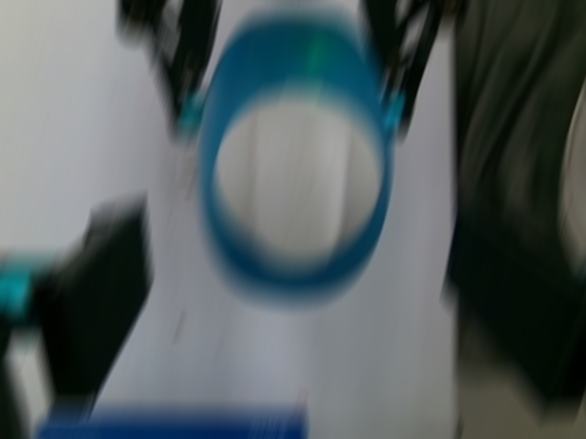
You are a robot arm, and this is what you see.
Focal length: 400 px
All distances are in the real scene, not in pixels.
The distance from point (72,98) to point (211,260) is 20.0 centimeters.
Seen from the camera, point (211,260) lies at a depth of 36.4 centimeters.
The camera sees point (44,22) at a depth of 34.9 centimeters.
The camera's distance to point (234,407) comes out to 37.0 centimeters.
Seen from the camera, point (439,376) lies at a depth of 38.0 centimeters.
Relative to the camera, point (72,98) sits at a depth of 35.3 centimeters.
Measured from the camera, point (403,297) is 37.5 centimeters away.
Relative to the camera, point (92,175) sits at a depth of 35.6 centimeters.
